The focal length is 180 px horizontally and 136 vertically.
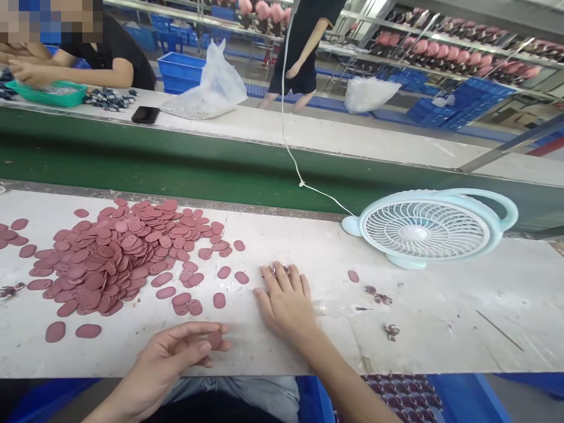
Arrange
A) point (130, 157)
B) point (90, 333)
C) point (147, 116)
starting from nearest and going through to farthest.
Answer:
point (90, 333)
point (130, 157)
point (147, 116)

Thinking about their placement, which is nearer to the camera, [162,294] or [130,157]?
[162,294]

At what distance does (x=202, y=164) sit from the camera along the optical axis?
1.882 ft

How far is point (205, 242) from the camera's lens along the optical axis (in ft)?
1.284

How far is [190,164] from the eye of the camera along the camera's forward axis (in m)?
0.555

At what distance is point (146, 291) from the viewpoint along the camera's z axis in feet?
0.970

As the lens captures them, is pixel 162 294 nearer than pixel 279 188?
Yes

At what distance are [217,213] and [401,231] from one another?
42.5cm

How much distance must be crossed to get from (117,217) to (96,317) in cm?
25.6

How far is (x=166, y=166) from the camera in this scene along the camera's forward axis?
0.514m

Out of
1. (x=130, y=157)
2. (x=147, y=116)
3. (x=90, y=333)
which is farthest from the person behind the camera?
(x=147, y=116)

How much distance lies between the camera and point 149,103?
2.272 ft

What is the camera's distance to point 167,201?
1.398 feet

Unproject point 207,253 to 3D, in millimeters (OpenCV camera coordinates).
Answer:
(-165, 125, 380)

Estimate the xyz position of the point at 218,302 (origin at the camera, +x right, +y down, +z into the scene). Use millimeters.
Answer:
(-121, 234, 329)

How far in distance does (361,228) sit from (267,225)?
244 mm

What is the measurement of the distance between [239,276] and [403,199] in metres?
0.401

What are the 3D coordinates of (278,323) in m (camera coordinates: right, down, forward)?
(-0.007, 0.255, 0.313)

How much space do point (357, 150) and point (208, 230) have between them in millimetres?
826

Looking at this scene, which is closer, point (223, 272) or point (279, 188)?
point (223, 272)

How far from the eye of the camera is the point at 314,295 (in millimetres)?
406

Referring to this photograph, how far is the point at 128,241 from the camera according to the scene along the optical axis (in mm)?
303

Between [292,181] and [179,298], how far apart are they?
54.2 centimetres
